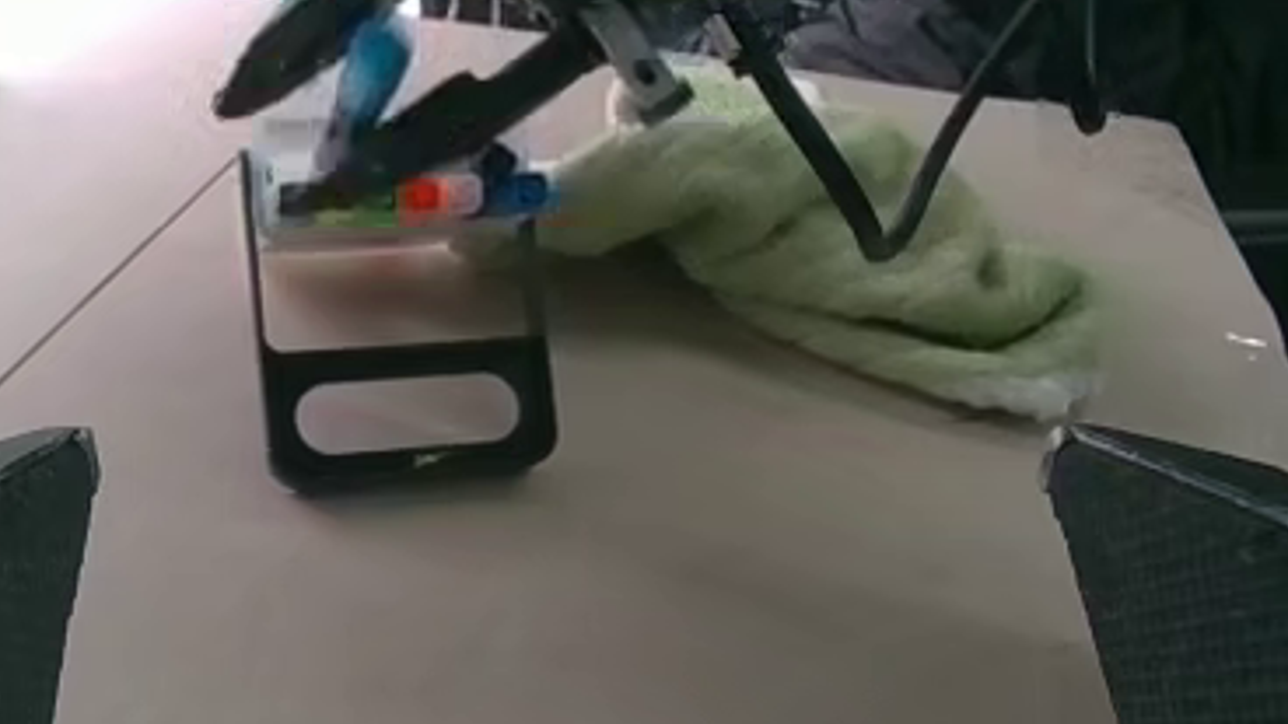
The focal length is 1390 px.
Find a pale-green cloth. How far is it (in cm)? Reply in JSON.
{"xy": [981, 323], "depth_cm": 40.8}
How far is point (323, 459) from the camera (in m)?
0.35
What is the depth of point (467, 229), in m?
0.35
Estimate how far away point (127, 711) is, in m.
0.29
